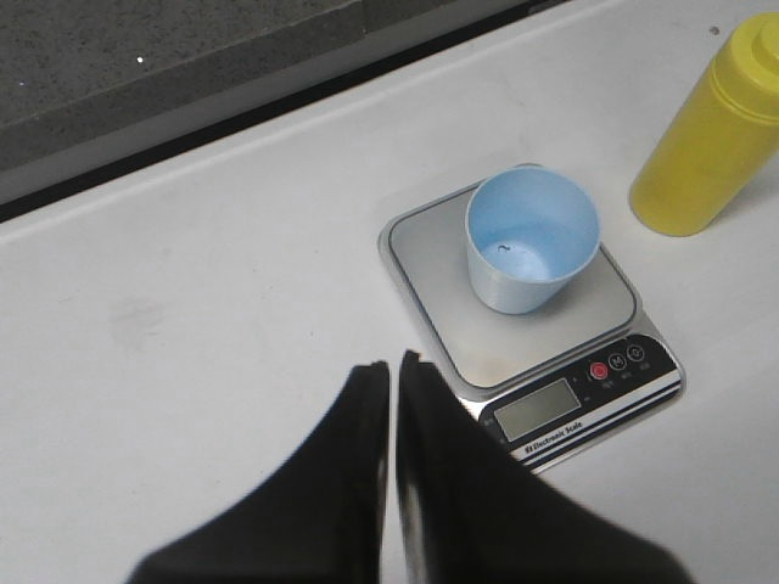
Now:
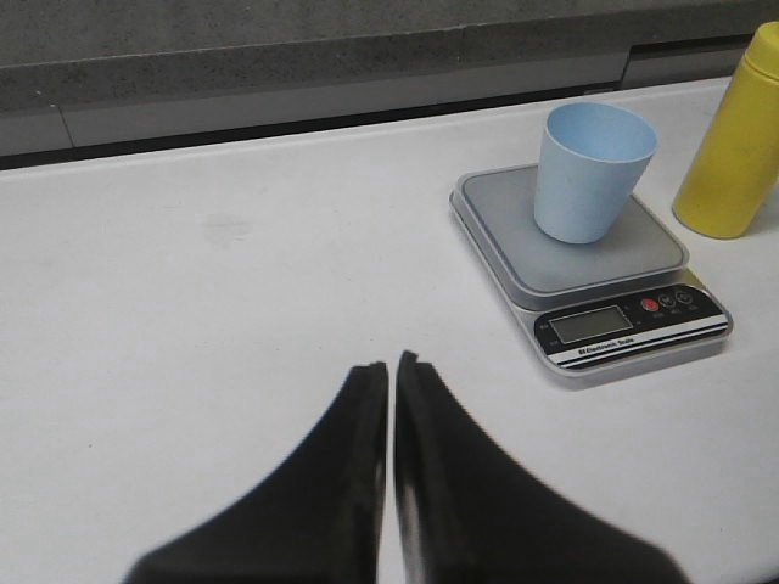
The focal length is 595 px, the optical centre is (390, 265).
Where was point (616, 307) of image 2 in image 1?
[564, 380]
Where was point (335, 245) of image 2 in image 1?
[259, 323]
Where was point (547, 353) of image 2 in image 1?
hidden
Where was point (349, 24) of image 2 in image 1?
[218, 21]
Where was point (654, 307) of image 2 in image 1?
[603, 373]
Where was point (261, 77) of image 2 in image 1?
[124, 118]
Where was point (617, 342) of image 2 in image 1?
[565, 430]
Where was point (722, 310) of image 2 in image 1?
[675, 363]
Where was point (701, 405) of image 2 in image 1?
[650, 477]
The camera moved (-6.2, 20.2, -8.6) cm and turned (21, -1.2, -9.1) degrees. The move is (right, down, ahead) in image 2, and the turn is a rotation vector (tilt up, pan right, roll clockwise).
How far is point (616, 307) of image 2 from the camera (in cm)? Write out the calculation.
Match in image 1: (564, 380)
Lens distortion: small
Corrected for the turn = (564, 380) rotated by (-21, 1.2, 9.1) degrees = (565, 671)
Shift in y = 671 - 307 = 364 px
Pixels from centre = 671 - 265 = 406 px
Depth = (focal length * move down - pixels from centre * move ahead) / shift = (595 * 20.2 - 406 * (-8.6)) / 364 = (12019 - (-3491.6)) / 364 = 15510.6 / 364 = 42.6 cm
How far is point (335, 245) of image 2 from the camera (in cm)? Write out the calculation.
Match in image 1: (259, 323)
Lens distortion: small
Corrected for the turn = (259, 323) rotated by (-21, 1.2, 9.1) degrees = (232, 536)
Shift in y = 536 - 245 = 291 px
Pixels from centre = 536 - 265 = 271 px
Depth = (focal length * move down - pixels from centre * move ahead) / shift = (595 * 20.2 - 271 * (-8.6)) / 291 = (12019 - (-2330.6)) / 291 = 14349.6 / 291 = 49.3 cm
